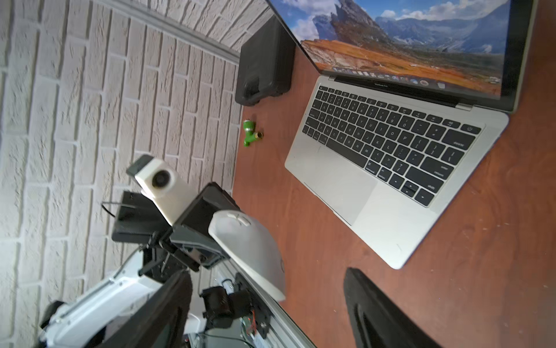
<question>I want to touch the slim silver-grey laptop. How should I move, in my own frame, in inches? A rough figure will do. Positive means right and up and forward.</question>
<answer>7, 3, 7</answer>
